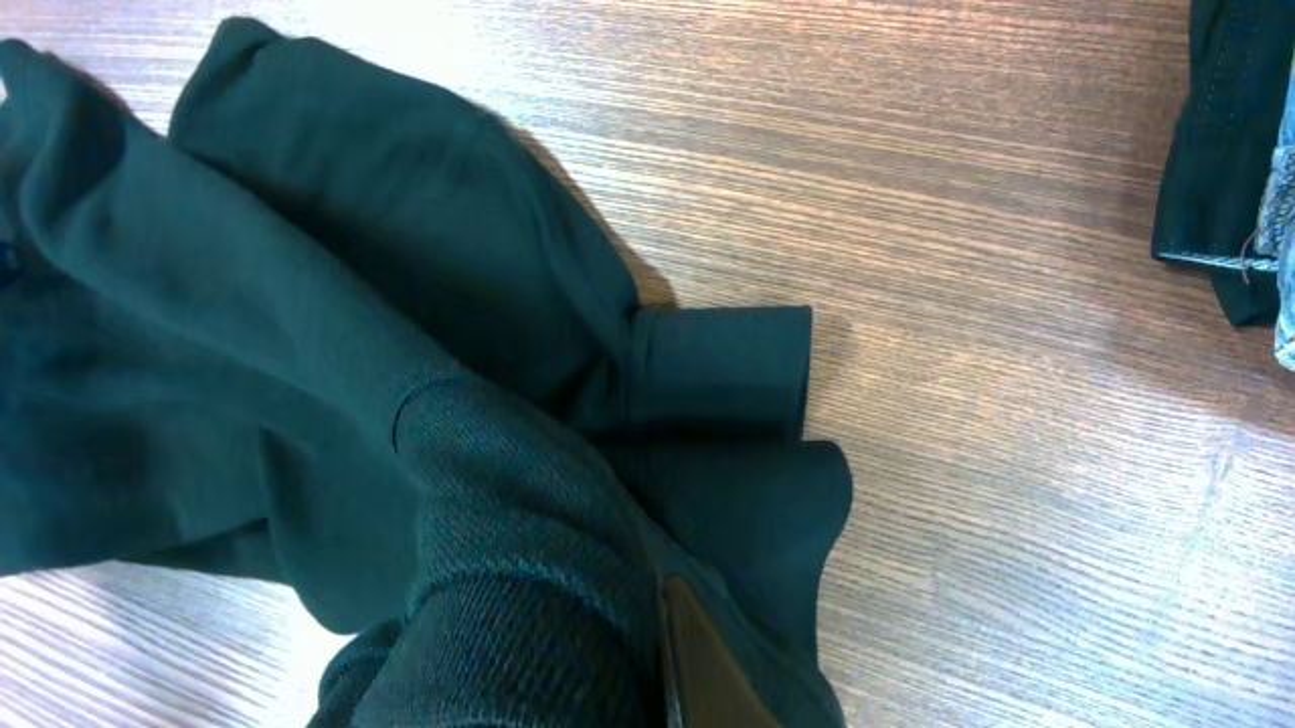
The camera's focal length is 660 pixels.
Operator: Can the hand, opened 2.8 cm, get around the ribbed hem at (721,356)?
Robot: No
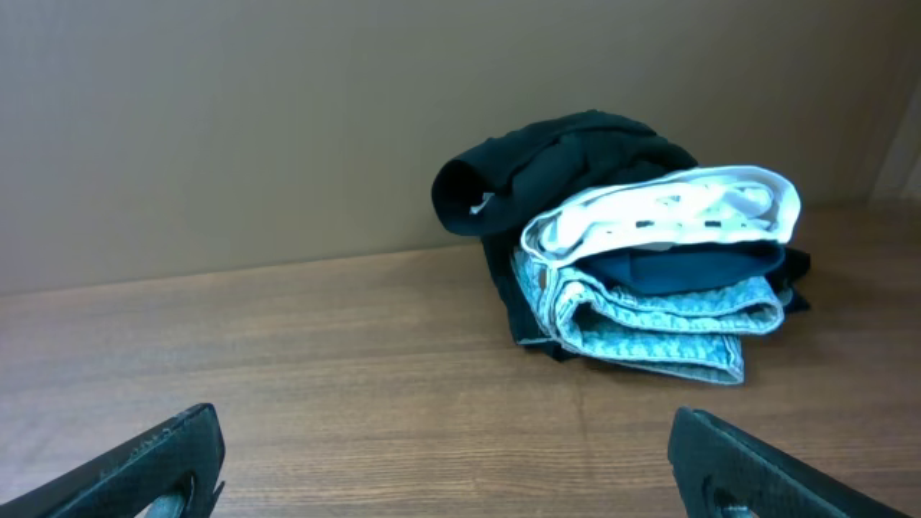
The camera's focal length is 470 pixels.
Operator: Can the hand, opened 2 cm, get around the black garment at (701,266)?
Robot: No
